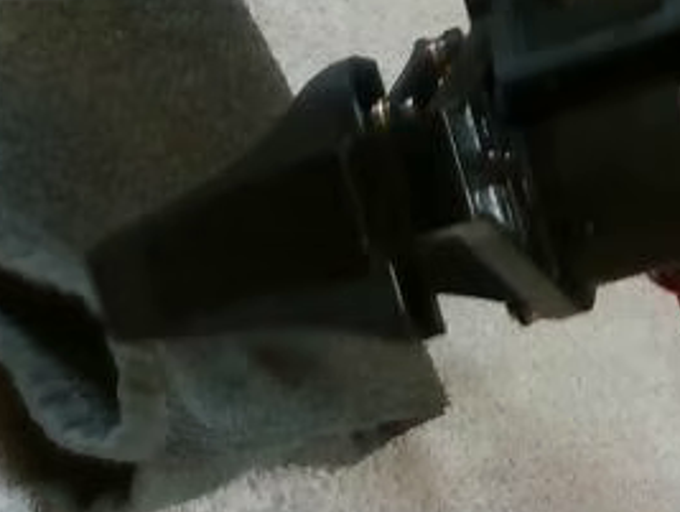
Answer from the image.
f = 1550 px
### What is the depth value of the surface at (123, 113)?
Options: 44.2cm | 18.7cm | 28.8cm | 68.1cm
44.2cm

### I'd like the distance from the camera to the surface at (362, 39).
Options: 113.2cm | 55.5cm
55.5cm

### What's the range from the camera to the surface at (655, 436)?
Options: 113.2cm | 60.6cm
60.6cm

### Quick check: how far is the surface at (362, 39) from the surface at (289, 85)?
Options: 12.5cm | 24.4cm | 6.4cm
6.4cm

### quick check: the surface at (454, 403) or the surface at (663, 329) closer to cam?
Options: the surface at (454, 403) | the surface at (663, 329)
the surface at (454, 403)

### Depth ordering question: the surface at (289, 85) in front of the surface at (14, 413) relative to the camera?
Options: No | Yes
No

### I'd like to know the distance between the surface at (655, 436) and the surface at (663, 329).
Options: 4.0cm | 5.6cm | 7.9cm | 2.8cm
5.6cm

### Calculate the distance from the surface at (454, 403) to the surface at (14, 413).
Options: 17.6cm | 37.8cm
17.6cm

